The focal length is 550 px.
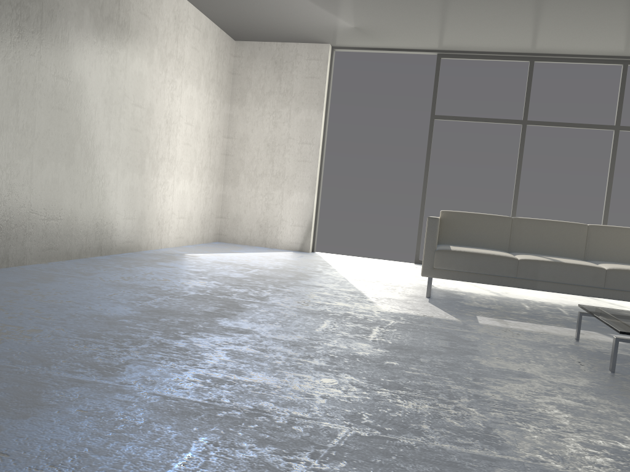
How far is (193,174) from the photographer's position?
19.7ft

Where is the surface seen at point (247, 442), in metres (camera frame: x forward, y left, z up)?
(1.37, 0.17, -0.52)

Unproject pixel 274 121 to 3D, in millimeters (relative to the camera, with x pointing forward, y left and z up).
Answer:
(6654, 499, 1392)

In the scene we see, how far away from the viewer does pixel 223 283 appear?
377 centimetres

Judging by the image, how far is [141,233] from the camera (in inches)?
200

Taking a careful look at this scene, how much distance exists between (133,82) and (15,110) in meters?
1.40

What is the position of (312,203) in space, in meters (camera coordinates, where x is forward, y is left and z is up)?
(6.59, 0.03, 0.39)

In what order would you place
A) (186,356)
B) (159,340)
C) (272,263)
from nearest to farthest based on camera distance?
(186,356)
(159,340)
(272,263)

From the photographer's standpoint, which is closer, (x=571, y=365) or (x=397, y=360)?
(x=397, y=360)

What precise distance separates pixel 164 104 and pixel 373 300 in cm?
296

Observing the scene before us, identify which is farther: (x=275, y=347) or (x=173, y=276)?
(x=173, y=276)

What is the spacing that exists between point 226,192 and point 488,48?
11.5 ft

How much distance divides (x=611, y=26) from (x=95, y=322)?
16.8ft

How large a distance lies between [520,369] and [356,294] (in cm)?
166

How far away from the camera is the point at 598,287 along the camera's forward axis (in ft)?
12.2

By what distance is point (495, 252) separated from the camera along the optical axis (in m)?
3.93

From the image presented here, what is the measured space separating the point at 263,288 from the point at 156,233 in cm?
209

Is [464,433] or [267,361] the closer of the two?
[464,433]

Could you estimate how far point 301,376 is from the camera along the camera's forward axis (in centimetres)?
192

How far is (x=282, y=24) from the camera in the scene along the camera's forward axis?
19.4ft

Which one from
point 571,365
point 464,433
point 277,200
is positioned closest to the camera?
point 464,433

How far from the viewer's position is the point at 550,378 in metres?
2.21

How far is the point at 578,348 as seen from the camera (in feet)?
9.17
